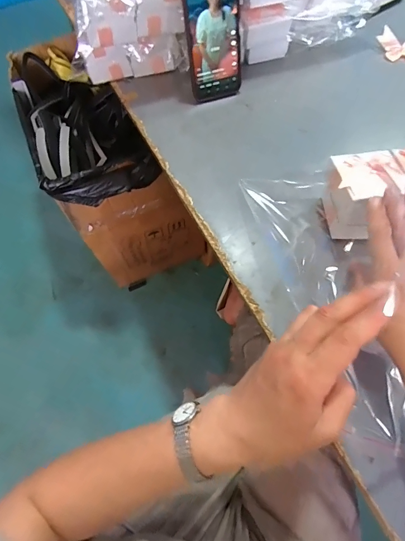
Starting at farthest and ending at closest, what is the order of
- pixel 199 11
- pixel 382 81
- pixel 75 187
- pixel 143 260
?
pixel 143 260 → pixel 75 187 → pixel 382 81 → pixel 199 11

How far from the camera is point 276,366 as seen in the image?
22.7cm

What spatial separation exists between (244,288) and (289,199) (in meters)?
0.149

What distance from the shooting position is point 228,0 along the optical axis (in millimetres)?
424

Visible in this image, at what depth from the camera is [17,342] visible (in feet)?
3.937

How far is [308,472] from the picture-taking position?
1.329 feet

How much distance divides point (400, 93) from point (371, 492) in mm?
575

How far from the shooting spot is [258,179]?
17.99 inches

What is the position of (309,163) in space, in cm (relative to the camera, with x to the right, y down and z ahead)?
(15.7, -15.8, 46.9)

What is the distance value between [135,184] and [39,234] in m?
0.810

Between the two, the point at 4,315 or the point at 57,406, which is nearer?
the point at 57,406

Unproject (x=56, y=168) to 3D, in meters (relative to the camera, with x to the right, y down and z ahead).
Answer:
(-0.316, -0.220, 0.676)

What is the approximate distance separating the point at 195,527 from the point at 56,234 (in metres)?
1.113

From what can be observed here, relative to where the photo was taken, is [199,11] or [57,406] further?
[57,406]

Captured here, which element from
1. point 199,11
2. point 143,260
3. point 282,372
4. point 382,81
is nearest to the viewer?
point 282,372

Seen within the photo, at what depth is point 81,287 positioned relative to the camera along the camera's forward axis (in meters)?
1.192

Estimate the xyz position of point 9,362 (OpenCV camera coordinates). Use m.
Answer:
(-0.713, 0.336, 1.172)

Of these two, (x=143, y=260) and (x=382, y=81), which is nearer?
(x=382, y=81)

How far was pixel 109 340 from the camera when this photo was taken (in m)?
1.141

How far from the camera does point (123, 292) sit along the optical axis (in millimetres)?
1176

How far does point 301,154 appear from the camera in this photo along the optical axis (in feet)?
1.560

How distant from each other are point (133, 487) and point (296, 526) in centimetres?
23.9

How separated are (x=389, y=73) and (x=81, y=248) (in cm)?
105.4
